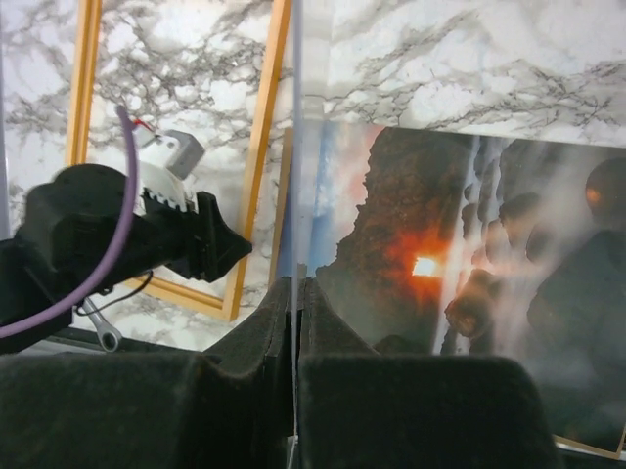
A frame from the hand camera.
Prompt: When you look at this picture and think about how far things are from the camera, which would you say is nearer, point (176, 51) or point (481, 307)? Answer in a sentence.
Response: The closer one is point (481, 307).

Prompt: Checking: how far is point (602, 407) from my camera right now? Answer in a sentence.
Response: I'd say 383 millimetres.

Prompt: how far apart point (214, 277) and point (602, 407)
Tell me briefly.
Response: 422 millimetres

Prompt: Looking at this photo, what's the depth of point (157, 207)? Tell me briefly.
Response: Close to 399 millimetres.

